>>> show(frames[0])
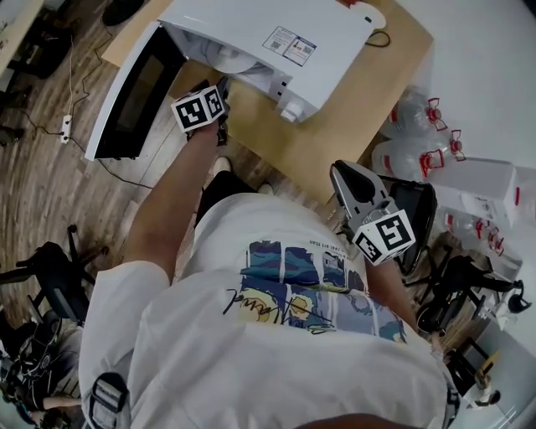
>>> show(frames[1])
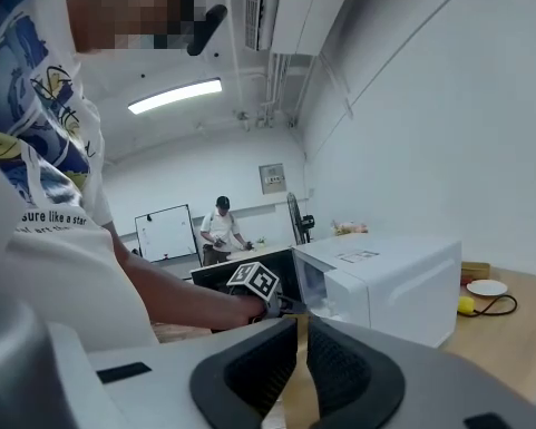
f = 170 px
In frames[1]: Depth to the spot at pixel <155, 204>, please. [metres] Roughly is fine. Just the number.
3.1
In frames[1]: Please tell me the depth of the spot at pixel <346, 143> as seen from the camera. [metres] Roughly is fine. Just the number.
1.7
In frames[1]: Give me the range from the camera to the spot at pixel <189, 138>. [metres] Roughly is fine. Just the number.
3.2
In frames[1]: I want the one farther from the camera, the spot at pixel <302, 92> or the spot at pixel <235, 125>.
spot at pixel <235, 125>
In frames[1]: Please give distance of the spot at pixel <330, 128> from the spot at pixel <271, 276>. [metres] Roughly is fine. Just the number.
2.2
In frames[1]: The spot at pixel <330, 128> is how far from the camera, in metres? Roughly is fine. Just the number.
2.0
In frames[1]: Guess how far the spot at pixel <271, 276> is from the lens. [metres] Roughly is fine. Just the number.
0.4
